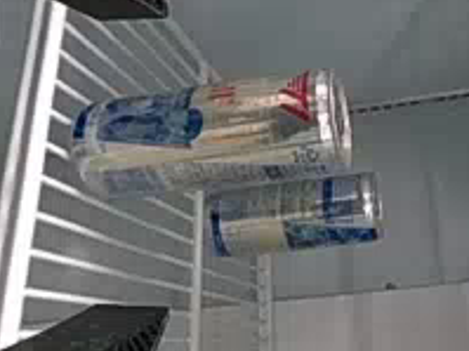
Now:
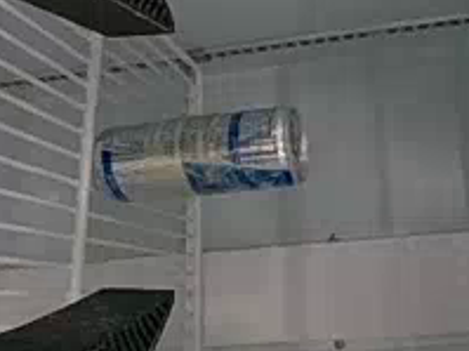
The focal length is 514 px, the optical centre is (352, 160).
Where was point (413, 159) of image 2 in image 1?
[461, 212]
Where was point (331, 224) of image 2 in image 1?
[390, 275]
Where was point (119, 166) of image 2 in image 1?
[225, 225]
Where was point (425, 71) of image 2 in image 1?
[468, 133]
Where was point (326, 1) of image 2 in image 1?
[386, 76]
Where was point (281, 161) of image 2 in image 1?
[368, 220]
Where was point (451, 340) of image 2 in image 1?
out of view
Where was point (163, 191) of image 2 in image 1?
[263, 247]
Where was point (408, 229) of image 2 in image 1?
[460, 277]
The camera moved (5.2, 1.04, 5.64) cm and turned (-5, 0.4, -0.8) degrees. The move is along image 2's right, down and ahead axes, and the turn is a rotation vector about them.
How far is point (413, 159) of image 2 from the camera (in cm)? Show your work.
In image 1: (461, 212)
Lens distortion: small
Corrected for the turn = (461, 212) rotated by (5, -0.4, 0.8) degrees = (456, 168)
Parallax in x = 456 − 413 = 43 px
Pixels from centre = 456 − 352 = 104 px
Depth = (focal length × move right − pixels from centre × move ahead) / parallax = (514 × 5.2 − 104 × 5.64) / 43 = (2672.8 − 586.56) / 43 = 2086.24 / 43 = 48.5 cm
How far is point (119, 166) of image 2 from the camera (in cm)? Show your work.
In image 1: (225, 225)
Lens distortion: small
Corrected for the turn = (225, 225) rotated by (5, -0.4, 0.8) degrees = (222, 178)
Parallax in x = 222 − 119 = 103 px
Pixels from centre = 222 − 352 = -130 px
Depth = (focal length × move right − pixels from centre × move ahead) / parallax = (514 × 5.2 − (-130) × 5.64) / 103 = (2672.8 − (-733.2)) / 103 = 3406 / 103 = 33.1 cm
